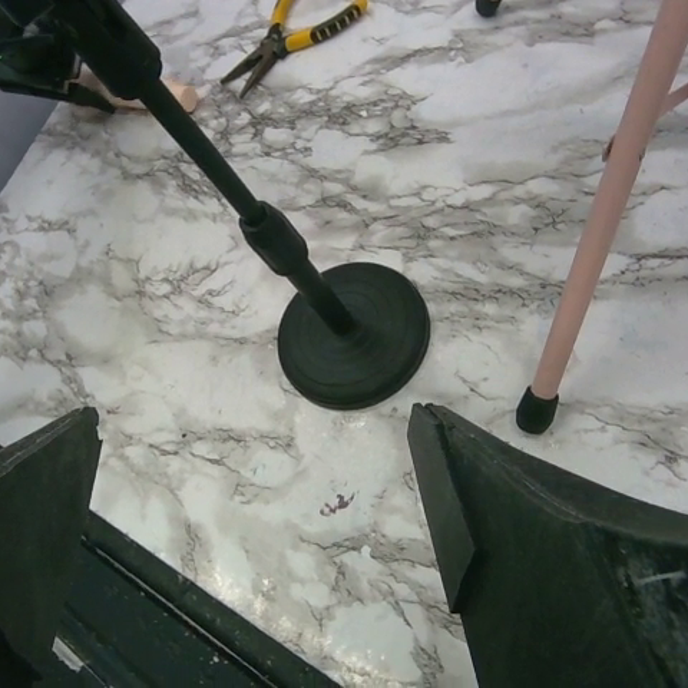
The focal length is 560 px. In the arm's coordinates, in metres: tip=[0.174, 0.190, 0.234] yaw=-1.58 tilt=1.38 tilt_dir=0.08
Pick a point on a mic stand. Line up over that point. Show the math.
Mic stand: at (350, 344)
Where the gripper would land: (436, 542)
Gap right in the picture ≈ -0.036 m
Gap up in the picture ≈ 0.129 m
Picture right, in the arm's axes = (cos(yaw), sin(yaw)) = (cos(-1.58), sin(-1.58)) = (-0.009, -1.000)
Picture up, in the arm's axes = (-sin(yaw), cos(yaw)) = (1.000, -0.009)
Move = gap right × picture right + gap up × picture up = -0.036 × (-0.009, -1.000) + 0.129 × (1.000, -0.009) = (0.129, 0.035) m
Target = tip + move = (0.174, 0.190) + (0.129, 0.035) = (0.303, 0.225) m
Length of the move = √(0.129² + 0.035²) = 0.134 m
Lined up to begin with (within 0.02 m)? 0.134 ≥ 0.02, so no
